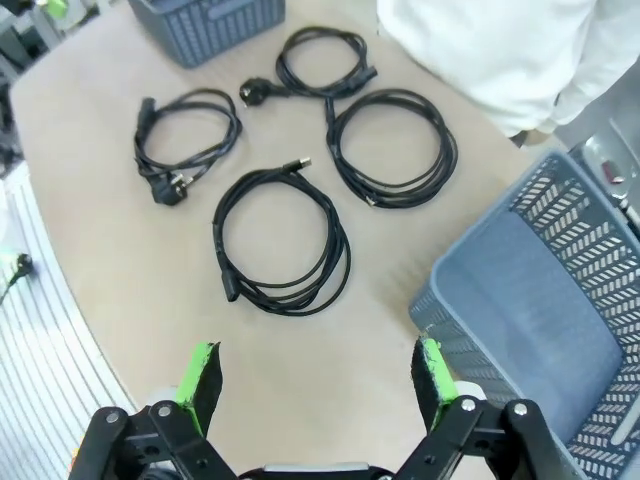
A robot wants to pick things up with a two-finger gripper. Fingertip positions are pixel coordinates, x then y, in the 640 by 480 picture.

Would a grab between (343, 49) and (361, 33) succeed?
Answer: Yes

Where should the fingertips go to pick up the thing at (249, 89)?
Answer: [[271, 65], [294, 63]]

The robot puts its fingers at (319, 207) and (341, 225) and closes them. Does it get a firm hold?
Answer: No

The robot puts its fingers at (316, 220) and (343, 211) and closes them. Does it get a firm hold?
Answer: Yes

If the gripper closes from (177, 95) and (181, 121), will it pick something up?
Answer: Yes

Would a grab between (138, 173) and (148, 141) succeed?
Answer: No

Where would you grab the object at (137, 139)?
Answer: [[135, 176], [164, 157]]

